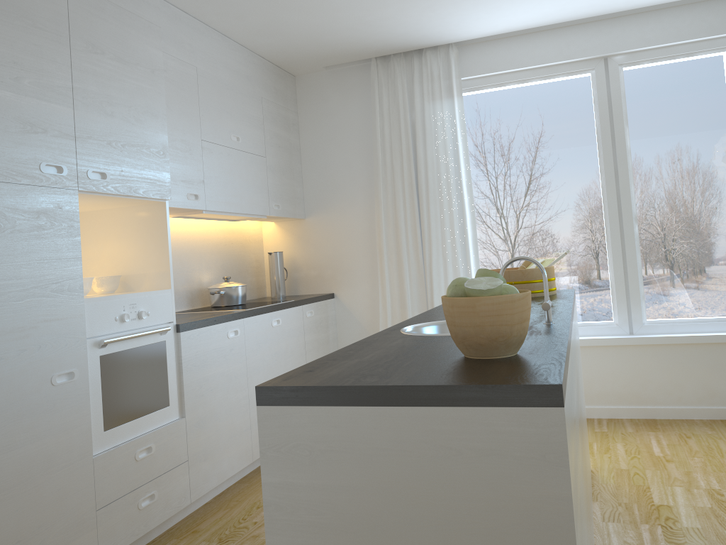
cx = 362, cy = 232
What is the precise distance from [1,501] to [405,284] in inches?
118

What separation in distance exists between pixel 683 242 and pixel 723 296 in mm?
428

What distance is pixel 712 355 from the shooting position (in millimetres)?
4044

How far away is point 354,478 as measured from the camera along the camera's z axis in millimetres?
1209

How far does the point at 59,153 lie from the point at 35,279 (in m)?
0.50

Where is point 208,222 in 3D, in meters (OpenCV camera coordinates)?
(-1.08, -0.07, 4.39)

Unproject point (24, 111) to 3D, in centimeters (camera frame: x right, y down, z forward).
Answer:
(-122, -44, 227)

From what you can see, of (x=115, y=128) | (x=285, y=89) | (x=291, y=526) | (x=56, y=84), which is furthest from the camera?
(x=285, y=89)

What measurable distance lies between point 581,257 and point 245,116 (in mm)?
2515

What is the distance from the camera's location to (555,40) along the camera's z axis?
439 cm

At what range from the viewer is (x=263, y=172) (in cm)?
439

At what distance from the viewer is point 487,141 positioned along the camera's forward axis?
463 cm

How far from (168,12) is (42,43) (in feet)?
4.05

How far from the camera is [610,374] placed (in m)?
4.24

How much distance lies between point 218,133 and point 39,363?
1990 mm

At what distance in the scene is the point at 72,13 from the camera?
2531mm

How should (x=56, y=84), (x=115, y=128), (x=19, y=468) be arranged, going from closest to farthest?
(x=19, y=468)
(x=56, y=84)
(x=115, y=128)

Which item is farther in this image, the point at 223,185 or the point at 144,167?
the point at 223,185

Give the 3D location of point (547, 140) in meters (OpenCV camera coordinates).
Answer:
(1.32, -0.66, 4.49)

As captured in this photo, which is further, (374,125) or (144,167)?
(374,125)

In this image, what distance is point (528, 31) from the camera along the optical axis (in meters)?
4.45

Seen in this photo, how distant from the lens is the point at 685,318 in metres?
4.18
